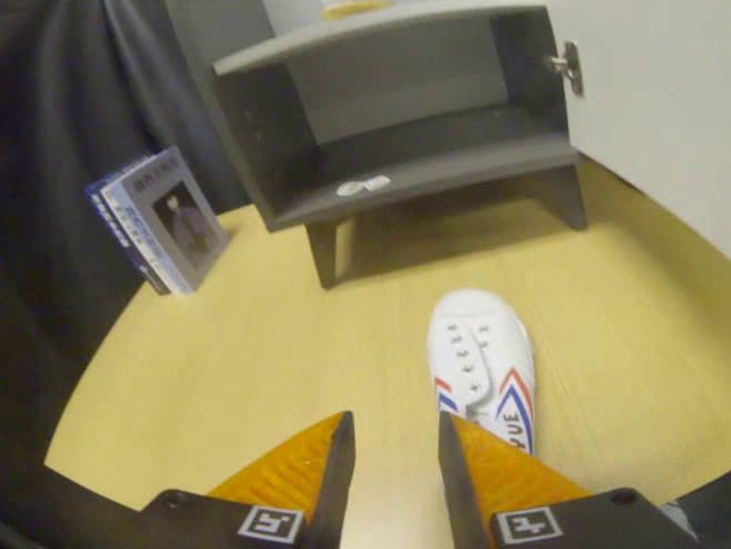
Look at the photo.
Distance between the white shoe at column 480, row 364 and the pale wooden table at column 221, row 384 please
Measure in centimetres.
approx 31.0 cm
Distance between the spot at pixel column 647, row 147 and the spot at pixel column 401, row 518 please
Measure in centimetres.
approx 36.5 cm
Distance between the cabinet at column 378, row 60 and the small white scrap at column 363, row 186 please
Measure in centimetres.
approx 31.4 cm
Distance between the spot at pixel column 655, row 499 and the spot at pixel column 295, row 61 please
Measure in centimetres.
approx 75.7 cm
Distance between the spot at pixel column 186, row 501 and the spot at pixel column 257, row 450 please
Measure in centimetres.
approx 28.0 cm
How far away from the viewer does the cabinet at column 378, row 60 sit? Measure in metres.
That's 0.507 m.
